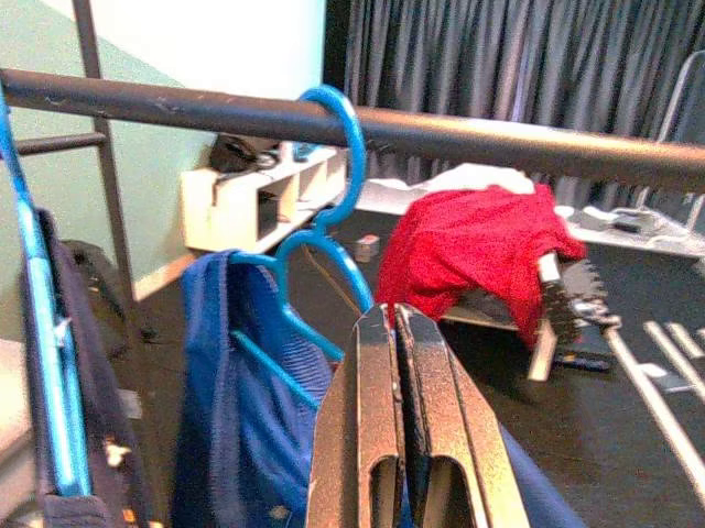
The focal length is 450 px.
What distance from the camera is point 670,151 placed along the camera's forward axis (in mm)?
188

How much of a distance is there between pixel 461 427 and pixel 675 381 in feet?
5.858

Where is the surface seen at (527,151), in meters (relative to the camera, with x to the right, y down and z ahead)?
(0.076, -0.046, 0.193)

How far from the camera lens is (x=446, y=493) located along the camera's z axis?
0.070m

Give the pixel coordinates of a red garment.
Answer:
(474, 237)

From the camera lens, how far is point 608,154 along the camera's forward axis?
7.50 inches

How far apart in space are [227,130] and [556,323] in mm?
1076

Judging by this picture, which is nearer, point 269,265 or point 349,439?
point 349,439

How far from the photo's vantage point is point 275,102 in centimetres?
20.3

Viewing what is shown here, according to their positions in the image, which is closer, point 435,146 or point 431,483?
point 431,483

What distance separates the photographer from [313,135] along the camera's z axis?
0.204 metres

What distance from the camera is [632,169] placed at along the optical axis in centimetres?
19.2

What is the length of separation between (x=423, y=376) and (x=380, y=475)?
0.066 ft

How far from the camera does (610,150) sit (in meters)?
0.190

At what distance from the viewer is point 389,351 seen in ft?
0.286

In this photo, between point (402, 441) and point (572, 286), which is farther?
point (572, 286)

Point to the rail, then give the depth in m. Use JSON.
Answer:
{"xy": [528, 142], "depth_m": 0.192}

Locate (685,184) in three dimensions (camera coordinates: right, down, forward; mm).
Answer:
(145, -31, 192)

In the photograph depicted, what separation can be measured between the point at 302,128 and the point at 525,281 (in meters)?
1.087
